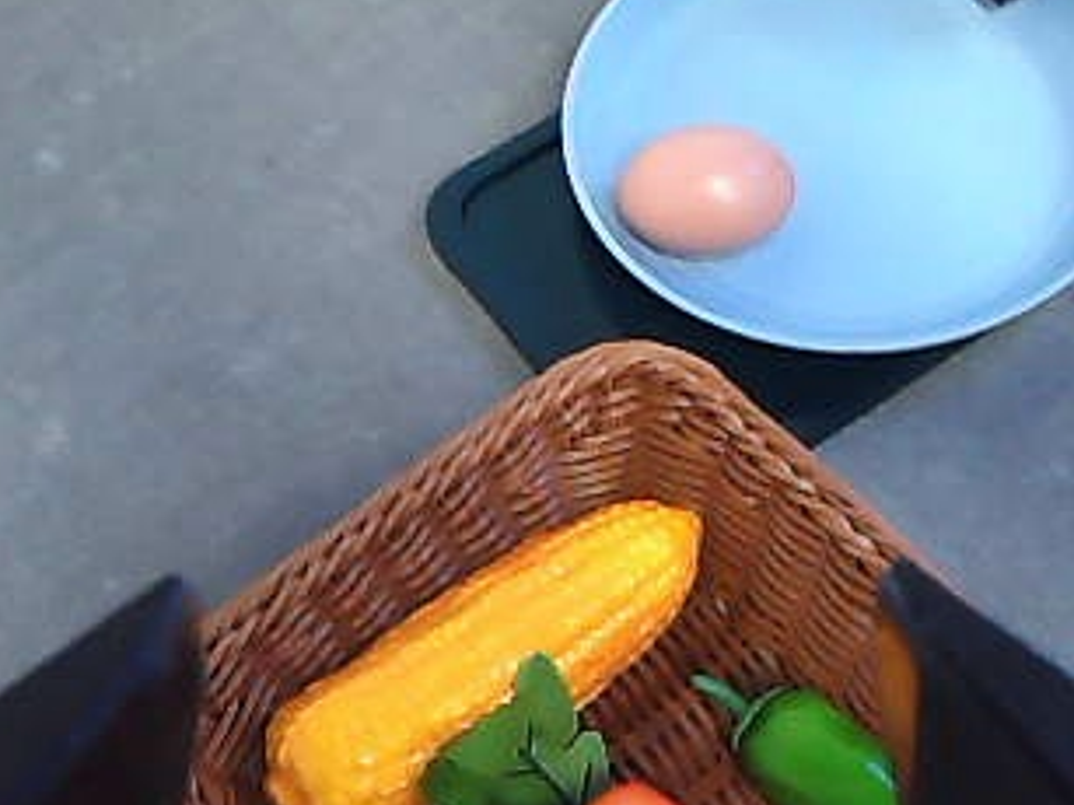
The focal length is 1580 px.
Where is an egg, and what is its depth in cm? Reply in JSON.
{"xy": [708, 194], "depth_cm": 54.2}
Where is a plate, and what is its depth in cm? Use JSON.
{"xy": [963, 141], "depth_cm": 58.4}
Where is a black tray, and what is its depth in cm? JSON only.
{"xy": [505, 229], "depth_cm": 58.4}
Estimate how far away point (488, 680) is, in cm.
42.4
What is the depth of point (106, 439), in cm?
55.5
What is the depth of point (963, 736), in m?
0.104
